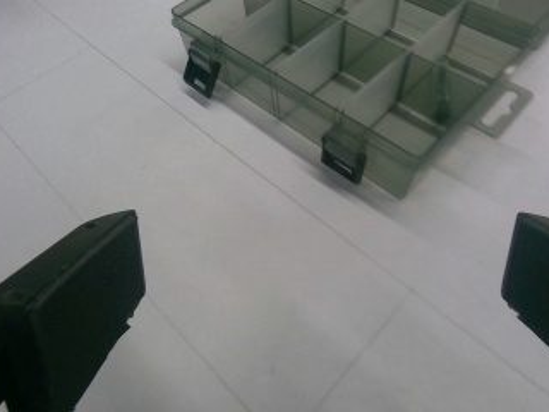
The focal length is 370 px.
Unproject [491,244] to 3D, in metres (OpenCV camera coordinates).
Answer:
(0.114, 0.020, 0.191)

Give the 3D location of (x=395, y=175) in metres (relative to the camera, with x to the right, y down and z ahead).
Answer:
(0.063, -0.016, 0.193)

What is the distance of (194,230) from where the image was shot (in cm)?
21.2

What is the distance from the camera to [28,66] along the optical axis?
29.9cm

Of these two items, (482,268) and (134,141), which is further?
(134,141)

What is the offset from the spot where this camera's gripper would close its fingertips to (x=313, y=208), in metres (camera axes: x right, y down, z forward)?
(0.009, -0.005, 0.100)

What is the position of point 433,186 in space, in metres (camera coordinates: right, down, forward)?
(0.092, -0.011, 0.212)

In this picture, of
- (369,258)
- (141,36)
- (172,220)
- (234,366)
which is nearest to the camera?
(234,366)

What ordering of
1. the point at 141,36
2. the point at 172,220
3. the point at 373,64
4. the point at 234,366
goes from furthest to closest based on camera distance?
the point at 141,36 > the point at 373,64 > the point at 172,220 > the point at 234,366

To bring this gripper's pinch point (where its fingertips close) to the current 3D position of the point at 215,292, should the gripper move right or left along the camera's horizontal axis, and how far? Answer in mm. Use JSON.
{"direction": "left", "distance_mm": 43}

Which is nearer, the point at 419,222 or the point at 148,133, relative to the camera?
the point at 419,222

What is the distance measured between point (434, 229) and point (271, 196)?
0.092 m

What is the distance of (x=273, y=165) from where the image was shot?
0.230 metres

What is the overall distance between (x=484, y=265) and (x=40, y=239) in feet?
0.800

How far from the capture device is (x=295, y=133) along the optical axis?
240 millimetres

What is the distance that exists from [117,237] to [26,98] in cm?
26.4

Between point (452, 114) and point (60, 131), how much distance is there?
25.6 centimetres

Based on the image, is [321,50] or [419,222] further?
[321,50]

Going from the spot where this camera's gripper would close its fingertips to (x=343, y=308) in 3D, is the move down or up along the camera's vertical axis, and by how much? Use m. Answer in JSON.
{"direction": "down", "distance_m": 0.044}

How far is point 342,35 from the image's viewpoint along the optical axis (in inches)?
9.36

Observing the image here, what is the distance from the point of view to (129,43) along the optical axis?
303 mm

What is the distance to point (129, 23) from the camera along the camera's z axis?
31.8cm

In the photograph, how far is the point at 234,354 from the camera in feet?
0.579

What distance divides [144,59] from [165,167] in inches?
4.34

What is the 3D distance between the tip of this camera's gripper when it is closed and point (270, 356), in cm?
9.1

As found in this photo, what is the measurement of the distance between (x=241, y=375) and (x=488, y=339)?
0.116m

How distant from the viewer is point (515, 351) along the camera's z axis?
0.542ft
